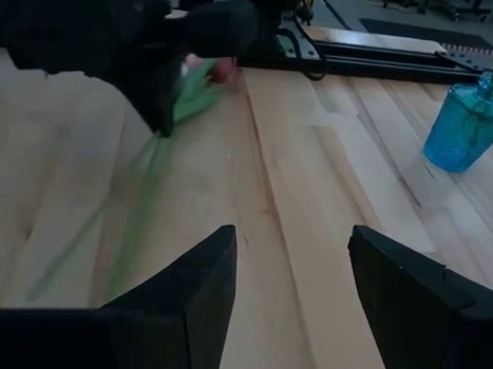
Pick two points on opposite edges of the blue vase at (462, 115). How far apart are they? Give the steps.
True size ≈ 6.5 cm
Edges: (446, 99), (491, 144)
Size in pixels = √((491 - 446)² + (144 - 99)²) = 64 px
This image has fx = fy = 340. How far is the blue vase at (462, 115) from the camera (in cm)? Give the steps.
Distance = focal length × true size / size in pixels = 340 × 6.5 / 64 = 34.5 cm
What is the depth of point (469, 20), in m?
3.95
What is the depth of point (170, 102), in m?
0.29
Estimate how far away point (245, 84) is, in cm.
43.7
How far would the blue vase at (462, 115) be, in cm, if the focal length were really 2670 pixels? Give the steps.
Distance = focal length × true size / size in pixels = 2670 × 6.5 / 64 = 271.2 cm
